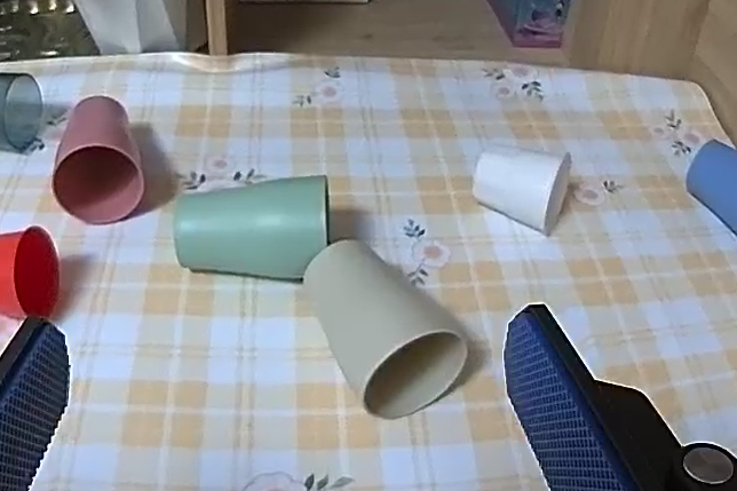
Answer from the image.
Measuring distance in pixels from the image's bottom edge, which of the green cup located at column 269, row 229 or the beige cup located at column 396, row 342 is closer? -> the beige cup
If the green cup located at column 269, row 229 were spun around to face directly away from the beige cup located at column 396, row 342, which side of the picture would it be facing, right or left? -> left
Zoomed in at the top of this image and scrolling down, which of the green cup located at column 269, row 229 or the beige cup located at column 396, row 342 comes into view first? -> the green cup
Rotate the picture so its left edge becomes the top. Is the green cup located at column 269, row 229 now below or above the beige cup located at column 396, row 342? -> above
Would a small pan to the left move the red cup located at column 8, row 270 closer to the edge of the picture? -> no
